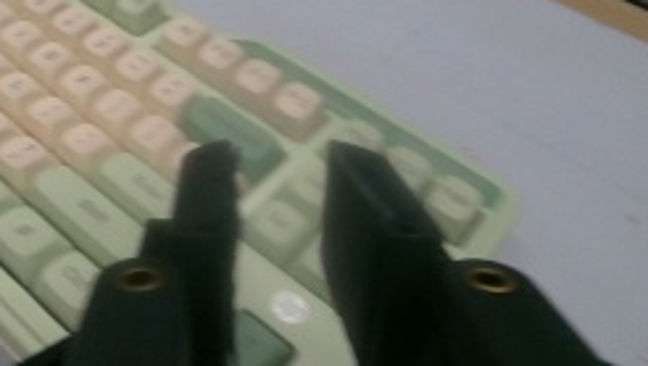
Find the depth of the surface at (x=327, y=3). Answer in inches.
13.3 in
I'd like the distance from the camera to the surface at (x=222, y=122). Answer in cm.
20.1 cm
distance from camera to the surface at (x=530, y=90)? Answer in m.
0.326 m
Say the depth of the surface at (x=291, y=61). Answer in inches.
9.5 in
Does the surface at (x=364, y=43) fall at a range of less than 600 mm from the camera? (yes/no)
yes
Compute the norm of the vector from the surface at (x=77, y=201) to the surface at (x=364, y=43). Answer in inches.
7.8 in
